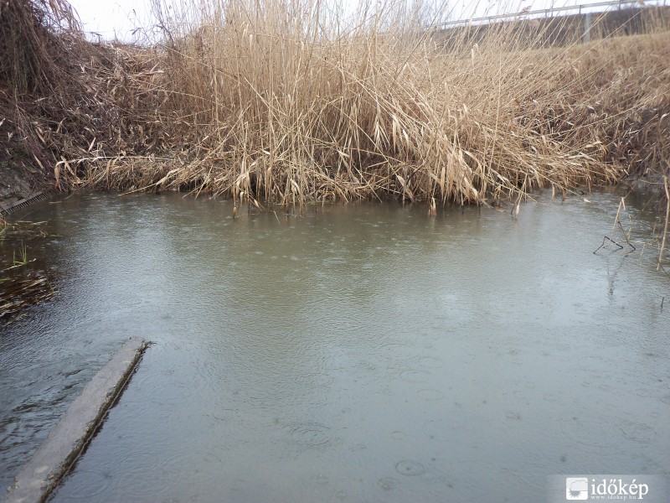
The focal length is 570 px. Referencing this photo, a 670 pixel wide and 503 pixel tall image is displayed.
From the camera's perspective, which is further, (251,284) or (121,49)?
(121,49)

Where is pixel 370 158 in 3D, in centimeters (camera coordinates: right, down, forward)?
(24, -63, 388)

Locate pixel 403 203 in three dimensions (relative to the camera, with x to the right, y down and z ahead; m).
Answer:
(0.43, -0.30, 3.61)

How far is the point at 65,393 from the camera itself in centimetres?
136

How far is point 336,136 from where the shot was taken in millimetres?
3771

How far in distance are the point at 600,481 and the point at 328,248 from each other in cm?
165

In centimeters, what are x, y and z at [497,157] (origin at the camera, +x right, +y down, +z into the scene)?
(109, -63, 384)

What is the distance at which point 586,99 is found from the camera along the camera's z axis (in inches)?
217

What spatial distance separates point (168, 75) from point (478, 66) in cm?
246

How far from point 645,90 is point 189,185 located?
4256 mm

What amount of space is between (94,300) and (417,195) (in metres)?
2.28

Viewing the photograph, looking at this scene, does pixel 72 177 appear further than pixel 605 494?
Yes

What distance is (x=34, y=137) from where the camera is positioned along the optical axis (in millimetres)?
4062

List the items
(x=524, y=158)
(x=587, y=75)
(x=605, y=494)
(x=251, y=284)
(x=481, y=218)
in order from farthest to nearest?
1. (x=587, y=75)
2. (x=524, y=158)
3. (x=481, y=218)
4. (x=251, y=284)
5. (x=605, y=494)

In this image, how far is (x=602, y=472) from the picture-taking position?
1.11 metres

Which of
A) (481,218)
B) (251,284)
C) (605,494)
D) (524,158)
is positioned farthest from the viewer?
(524,158)

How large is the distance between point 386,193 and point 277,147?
0.80m

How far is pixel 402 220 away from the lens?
3201 mm

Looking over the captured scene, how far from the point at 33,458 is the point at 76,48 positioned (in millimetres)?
4954

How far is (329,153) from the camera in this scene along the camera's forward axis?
3803 millimetres

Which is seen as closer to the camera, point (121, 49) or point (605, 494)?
point (605, 494)

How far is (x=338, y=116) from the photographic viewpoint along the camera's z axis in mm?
3766

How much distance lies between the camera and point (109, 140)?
4.62m
